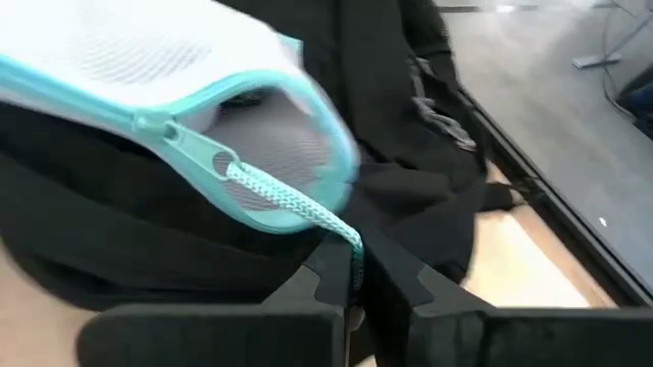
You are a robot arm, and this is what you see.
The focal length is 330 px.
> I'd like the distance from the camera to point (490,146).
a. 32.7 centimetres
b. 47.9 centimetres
a. 32.7 centimetres
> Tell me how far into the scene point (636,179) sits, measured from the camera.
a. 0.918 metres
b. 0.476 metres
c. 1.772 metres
c. 1.772 metres
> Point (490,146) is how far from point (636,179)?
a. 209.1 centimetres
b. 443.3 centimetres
a. 209.1 centimetres
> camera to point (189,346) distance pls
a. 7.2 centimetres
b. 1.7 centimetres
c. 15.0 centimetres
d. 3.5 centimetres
d. 3.5 centimetres
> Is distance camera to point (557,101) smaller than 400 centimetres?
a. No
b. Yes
b. Yes
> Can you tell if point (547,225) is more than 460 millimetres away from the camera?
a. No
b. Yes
a. No
